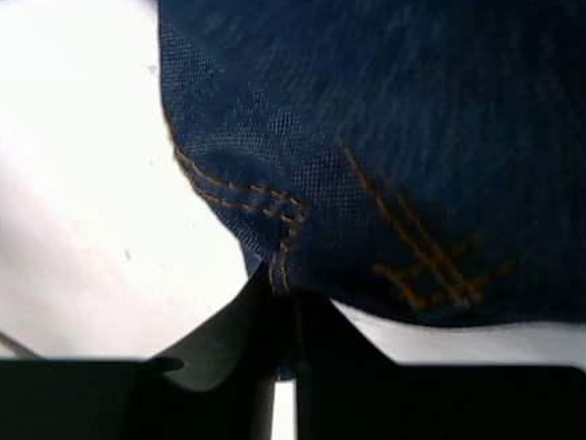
Question: For the denim near (453, 103), what's the left/right correction for the gripper?
Options: right by 3.5 cm | left by 3.5 cm
Answer: right by 3.5 cm

Question: the depth at the denim near (453, 103)?
Options: 83.6 cm | 21.3 cm | 10.8 cm | 42.2 cm
Answer: 10.8 cm

